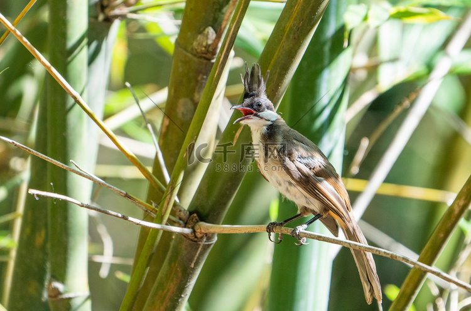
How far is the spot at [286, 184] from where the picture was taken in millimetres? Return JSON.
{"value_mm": 490}
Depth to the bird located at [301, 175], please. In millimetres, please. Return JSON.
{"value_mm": 490}
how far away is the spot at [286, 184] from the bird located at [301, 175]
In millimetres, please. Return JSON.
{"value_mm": 14}
